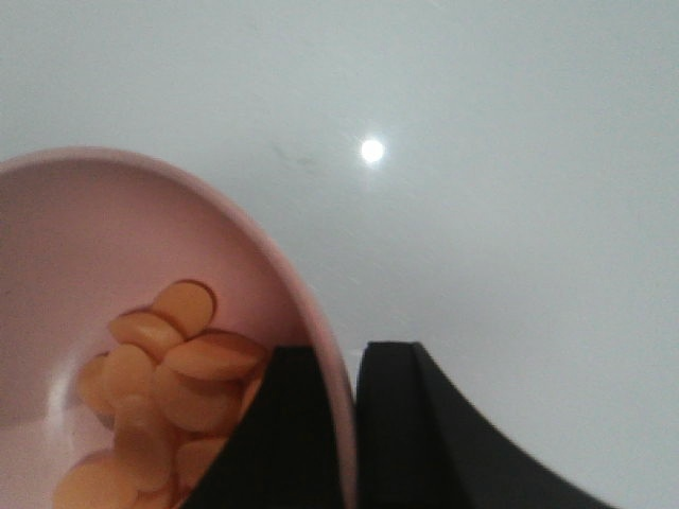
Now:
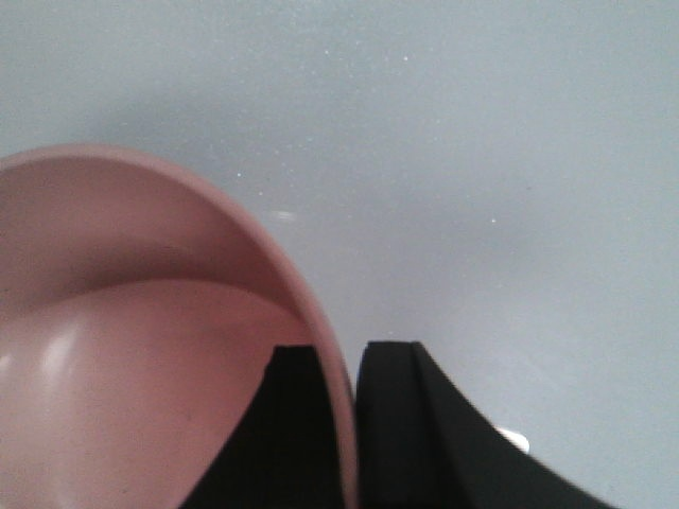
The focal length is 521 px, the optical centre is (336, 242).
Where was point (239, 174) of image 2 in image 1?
hidden
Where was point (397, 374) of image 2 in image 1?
on the gripper
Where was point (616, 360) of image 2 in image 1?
out of view
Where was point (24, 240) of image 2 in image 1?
hidden
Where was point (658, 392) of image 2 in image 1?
out of view
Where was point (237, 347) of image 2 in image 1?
out of view
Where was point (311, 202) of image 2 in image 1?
hidden
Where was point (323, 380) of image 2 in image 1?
on the gripper
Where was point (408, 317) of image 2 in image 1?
out of view
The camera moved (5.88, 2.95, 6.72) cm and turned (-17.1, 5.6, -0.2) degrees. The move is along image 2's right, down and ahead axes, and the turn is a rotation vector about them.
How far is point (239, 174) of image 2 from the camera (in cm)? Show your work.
Match in image 1: hidden, so can't triangulate
Depth by eye ≈ 20.4 cm
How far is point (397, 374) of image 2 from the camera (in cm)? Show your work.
Match in image 1: it moves with the camera, so can't triangulate
Depth by eye ≈ 10.0 cm
